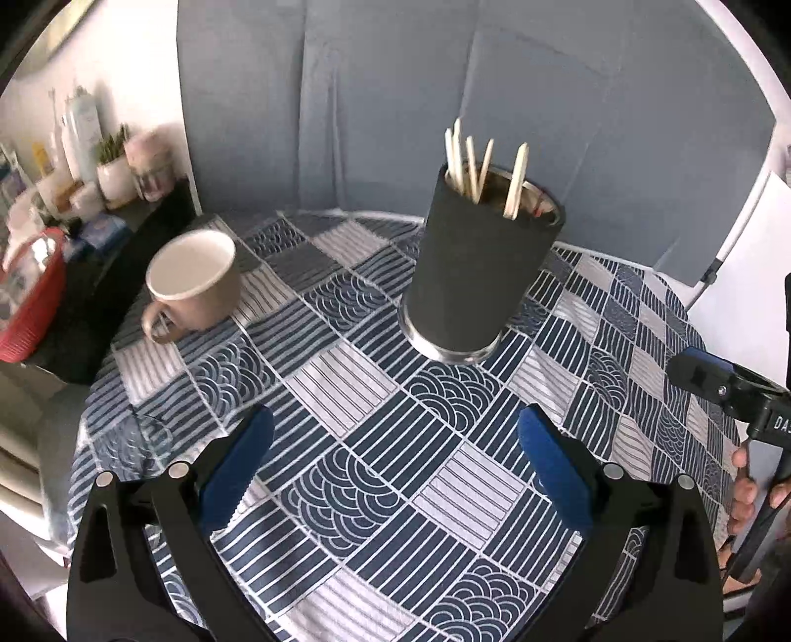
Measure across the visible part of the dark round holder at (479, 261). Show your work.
Actual size ≈ 9.7 cm
Edge pixels: (420, 244), (525, 291)
Size in the image = √((525 - 420)² + (291 - 244)²) = 115 px
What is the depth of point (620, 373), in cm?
31.1
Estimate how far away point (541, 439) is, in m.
0.090
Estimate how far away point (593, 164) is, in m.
0.345
